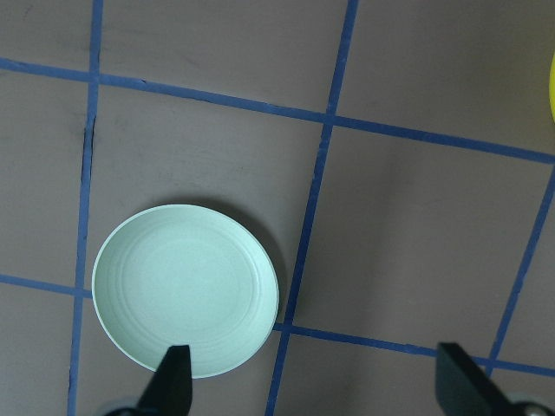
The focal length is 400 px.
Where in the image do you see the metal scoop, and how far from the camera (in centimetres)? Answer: I'd need a view that shows the metal scoop, and this one doesn't.
Let me know the depth of the point at [312, 192]. Answer in a sentence. Answer: From the look of it, the point at [312, 192] is 42.5 centimeters from the camera.
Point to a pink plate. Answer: The camera can't see the pink plate from here.
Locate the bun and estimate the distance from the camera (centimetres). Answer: I don't see a bun.
Range to the empty pale green plate at [184, 290]? Answer in a sentence. Answer: From the lens, the empty pale green plate at [184, 290] is about 45.0 centimeters away.
